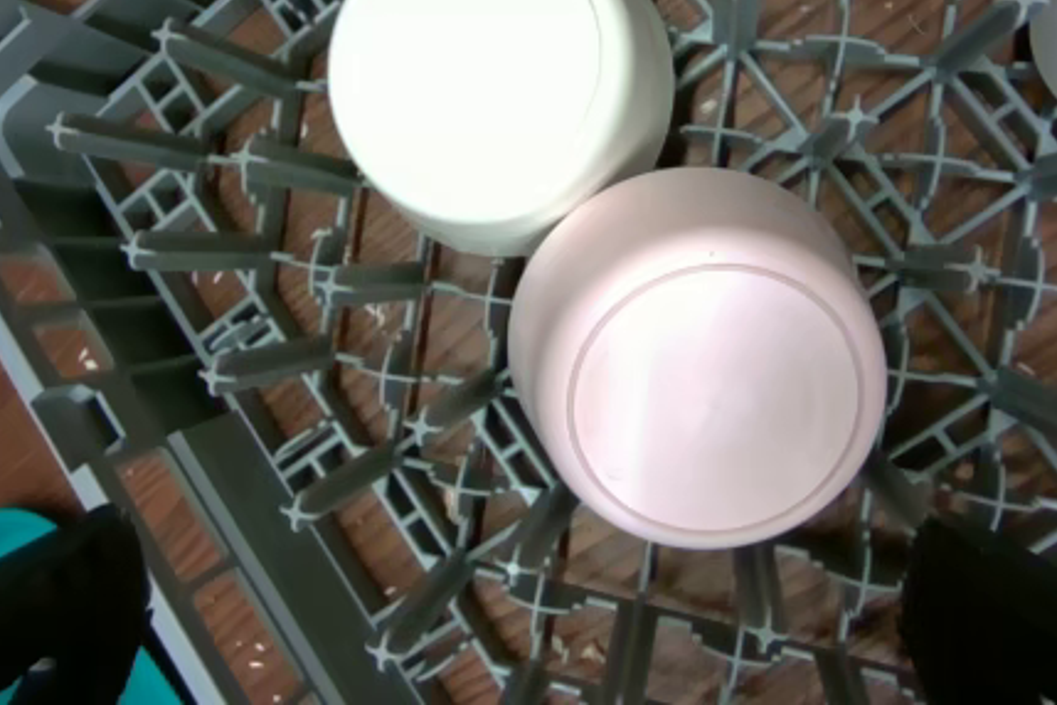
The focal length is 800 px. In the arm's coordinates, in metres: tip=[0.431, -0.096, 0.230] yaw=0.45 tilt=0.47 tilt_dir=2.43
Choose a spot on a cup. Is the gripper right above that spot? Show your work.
Cup: at (696, 356)
Spot straight below the gripper: (618, 385)
Offset right in the picture ≈ 0.021 m
Offset up in the picture ≈ 0.009 m
Picture right, in the arm's axes = (cos(yaw), sin(yaw)) = (cos(0.45), sin(0.45)) = (0.900, 0.435)
Picture up, in the arm's axes = (-sin(yaw), cos(yaw)) = (-0.435, 0.900)
Move = offset right * picture right + offset up * picture up = 0.021 * (0.900, 0.435) + 0.009 * (-0.435, 0.900) = (0.015, 0.017) m
New position = tip + move = (0.431, -0.096) + (0.015, 0.017) = (0.446, -0.079) m
Length of the move = sqrt(0.015^2 + 0.017^2) = 0.023 m
Lined up (within 0.02 m)? 0.023 >= 0.02, so no
